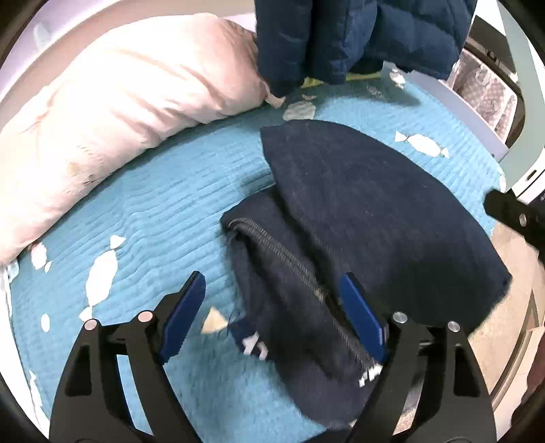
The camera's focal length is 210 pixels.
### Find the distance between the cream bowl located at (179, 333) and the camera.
I can't see the cream bowl here.

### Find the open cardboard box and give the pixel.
I'd need a view that shows the open cardboard box, and this one doesn't.

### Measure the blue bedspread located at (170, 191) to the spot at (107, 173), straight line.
6.8 in.

